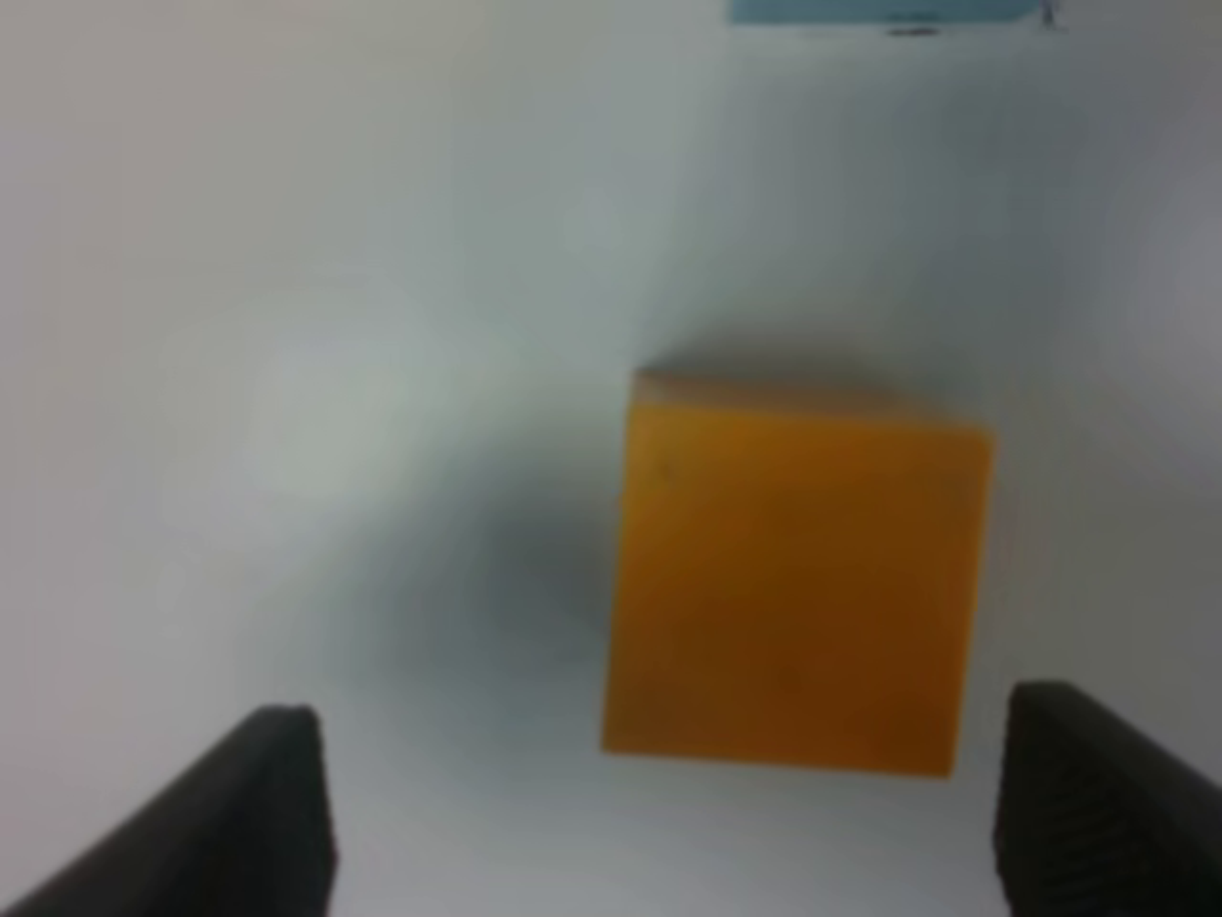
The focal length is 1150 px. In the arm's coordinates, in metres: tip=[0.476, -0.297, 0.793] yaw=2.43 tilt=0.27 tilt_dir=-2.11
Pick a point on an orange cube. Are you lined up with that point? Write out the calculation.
Orange cube: pixel (793, 583)
Where the gripper would land: (652, 722)
Error right in the picture ≈ 0.016 m
Error up in the picture ≈ 0.017 m
Picture right, in the arm's axes = (cos(yaw), sin(yaw)) = (cos(2.43), sin(2.43)) = (-0.757, 0.653)
Picture up, in the arm's axes = (-sin(yaw), cos(yaw)) = (-0.653, -0.757)
Move = error right · picture right + error up · picture up = 0.016 · (-0.757, 0.653) + 0.017 · (-0.653, -0.757) = (-0.023, -0.002) m
Target = tip + move = (0.476, -0.297) + (-0.023, -0.002) = (0.453, -0.299) m
Distance to move = √((-0.023)² + (-0.002)²) = 0.023 m
Lined up (within 0.02 m)? 0.023 ≥ 0.02, so no
